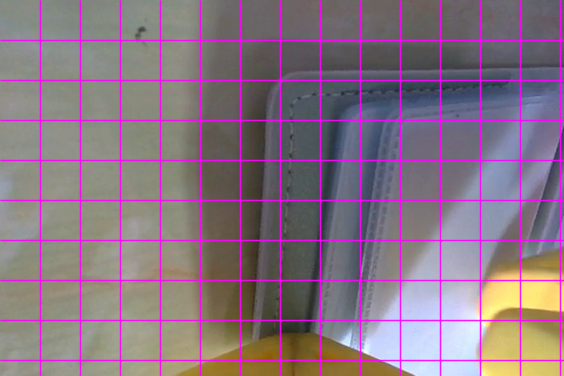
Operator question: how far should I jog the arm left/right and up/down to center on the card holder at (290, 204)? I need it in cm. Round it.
Left 0 cm, up 3 cm.
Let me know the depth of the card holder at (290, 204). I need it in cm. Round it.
Approximately 8 cm.
